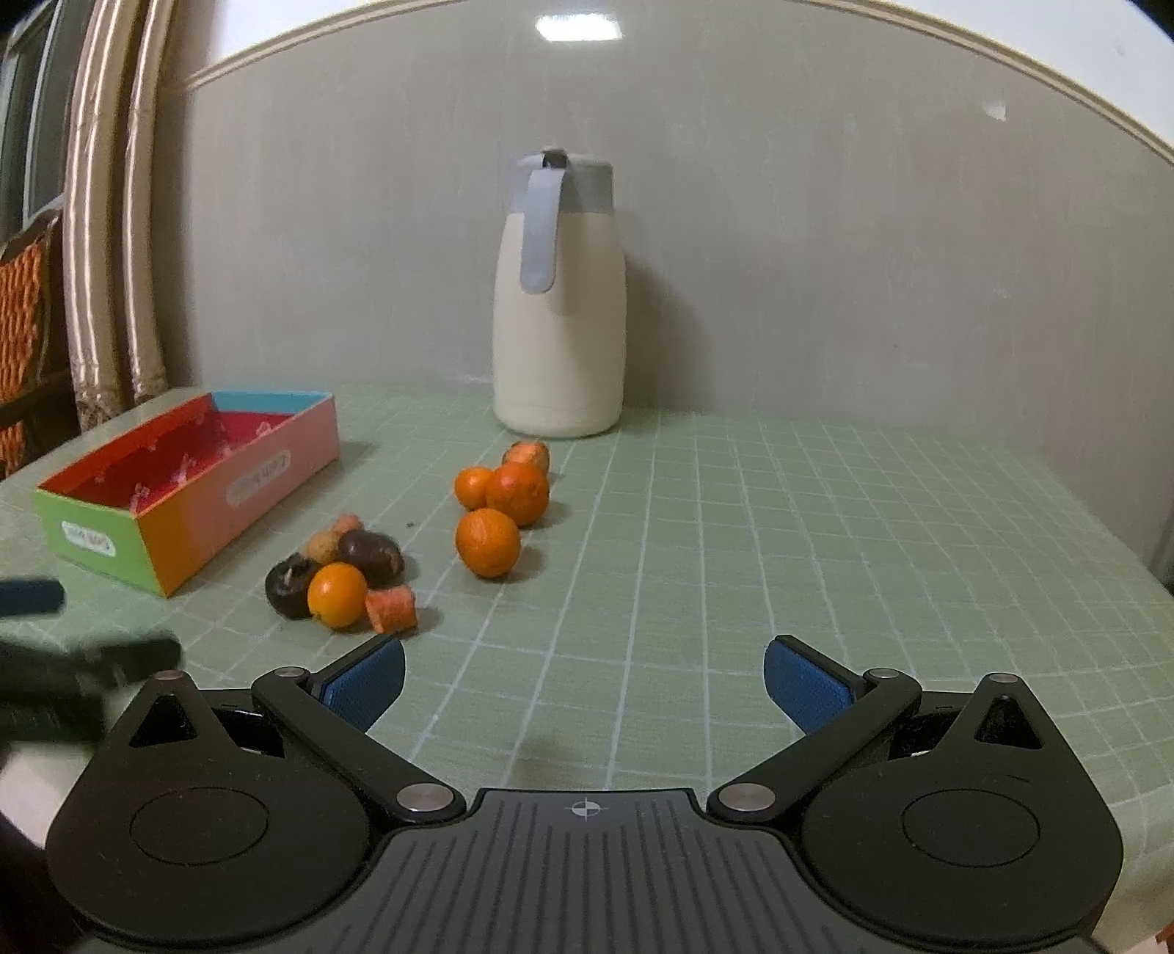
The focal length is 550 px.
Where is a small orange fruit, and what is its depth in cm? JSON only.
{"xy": [486, 534], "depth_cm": 29.3}
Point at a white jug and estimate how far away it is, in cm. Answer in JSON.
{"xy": [560, 303], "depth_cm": 44.7}
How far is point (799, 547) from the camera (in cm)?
35.0
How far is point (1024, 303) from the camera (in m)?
0.475
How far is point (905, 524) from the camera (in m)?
0.379
